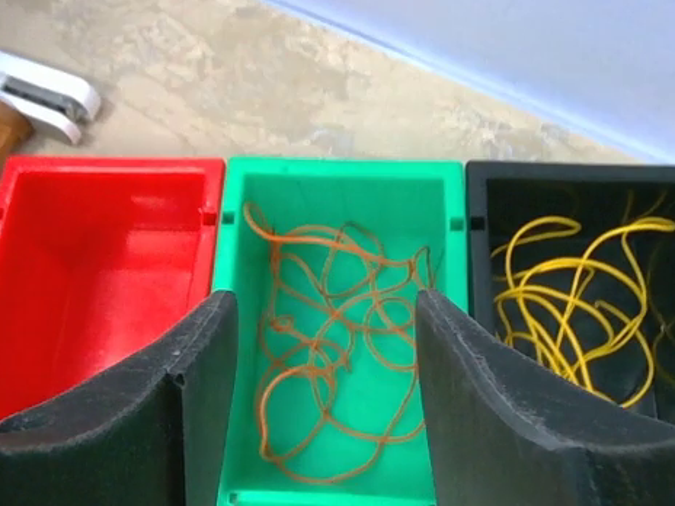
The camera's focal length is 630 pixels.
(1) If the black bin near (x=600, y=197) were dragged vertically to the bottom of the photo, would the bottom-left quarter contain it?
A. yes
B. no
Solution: B
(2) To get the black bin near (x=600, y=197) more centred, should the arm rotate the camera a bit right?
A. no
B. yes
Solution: B
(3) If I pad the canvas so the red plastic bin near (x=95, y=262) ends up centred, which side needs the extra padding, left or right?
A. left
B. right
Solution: A
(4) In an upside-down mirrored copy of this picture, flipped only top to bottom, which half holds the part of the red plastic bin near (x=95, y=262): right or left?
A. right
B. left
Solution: B
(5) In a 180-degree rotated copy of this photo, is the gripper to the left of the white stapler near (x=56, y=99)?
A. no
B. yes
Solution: B
